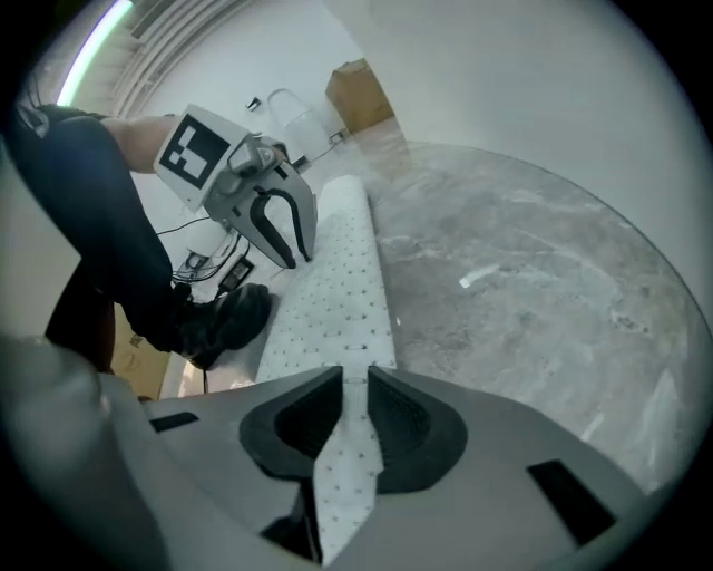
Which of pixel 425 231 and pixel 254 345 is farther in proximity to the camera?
pixel 254 345

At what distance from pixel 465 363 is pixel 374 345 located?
0.070m

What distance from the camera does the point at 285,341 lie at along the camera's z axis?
0.515 ft

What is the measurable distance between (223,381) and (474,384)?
371 mm

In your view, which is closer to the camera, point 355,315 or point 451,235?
point 355,315

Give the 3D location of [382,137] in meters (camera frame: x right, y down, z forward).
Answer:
(0.136, -0.756, 0.671)

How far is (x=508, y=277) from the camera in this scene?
0.383 feet

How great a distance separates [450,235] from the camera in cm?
17.1

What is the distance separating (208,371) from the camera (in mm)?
283

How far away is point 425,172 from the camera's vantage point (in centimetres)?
28.0

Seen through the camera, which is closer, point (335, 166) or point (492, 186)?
point (492, 186)

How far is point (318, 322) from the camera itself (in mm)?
152

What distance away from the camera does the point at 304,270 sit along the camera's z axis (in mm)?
211

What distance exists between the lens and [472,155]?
0.239 m

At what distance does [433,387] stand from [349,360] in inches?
2.78

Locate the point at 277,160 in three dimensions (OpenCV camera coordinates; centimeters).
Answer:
(-7.7, -12.7, 13.4)

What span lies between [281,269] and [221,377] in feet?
0.821

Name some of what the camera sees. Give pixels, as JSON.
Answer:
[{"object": "cardboard box", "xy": [359, 95]}]
